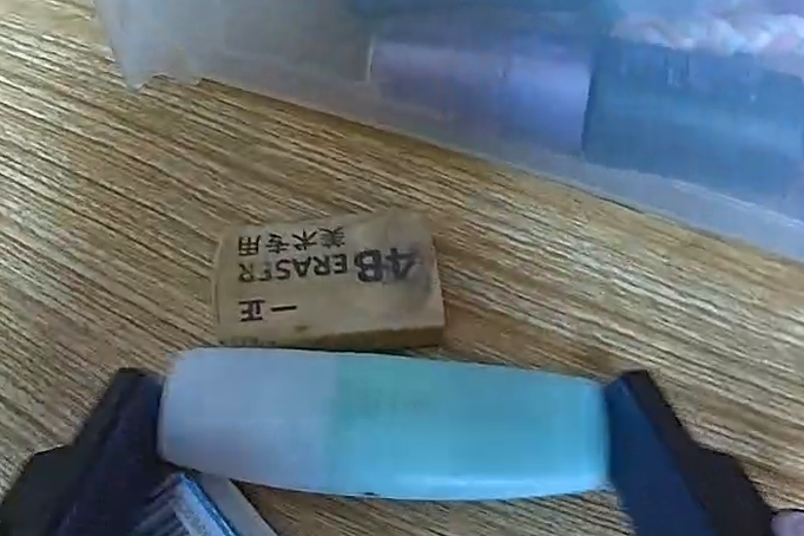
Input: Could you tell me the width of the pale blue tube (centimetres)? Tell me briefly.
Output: 2.2 centimeters wide.
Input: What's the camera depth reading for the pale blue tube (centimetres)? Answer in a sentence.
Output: I'd estimate 10.6 centimeters.
